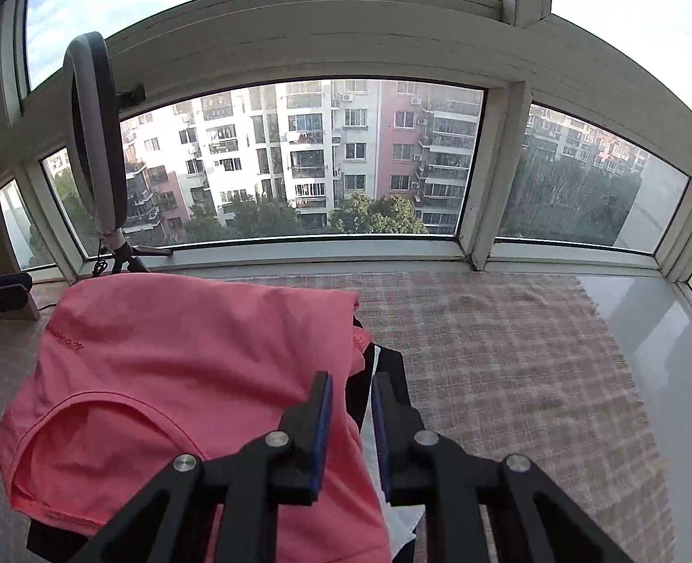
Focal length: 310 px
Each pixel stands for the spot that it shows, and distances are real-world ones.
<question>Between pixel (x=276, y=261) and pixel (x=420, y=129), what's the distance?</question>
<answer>Approx. 33.8 centimeters.</answer>
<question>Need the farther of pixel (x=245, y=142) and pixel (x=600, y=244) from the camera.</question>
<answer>Pixel (x=600, y=244).</answer>
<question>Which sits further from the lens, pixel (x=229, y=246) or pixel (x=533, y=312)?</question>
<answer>Pixel (x=229, y=246).</answer>
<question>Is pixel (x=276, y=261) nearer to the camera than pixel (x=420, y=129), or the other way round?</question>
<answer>Pixel (x=420, y=129).</answer>
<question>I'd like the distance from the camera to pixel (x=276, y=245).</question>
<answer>Approx. 57.1 centimeters.</answer>
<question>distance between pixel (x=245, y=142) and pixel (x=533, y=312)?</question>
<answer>Approx. 55.7 centimeters.</answer>
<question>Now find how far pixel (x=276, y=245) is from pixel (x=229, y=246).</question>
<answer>Approx. 9.7 centimeters.</answer>
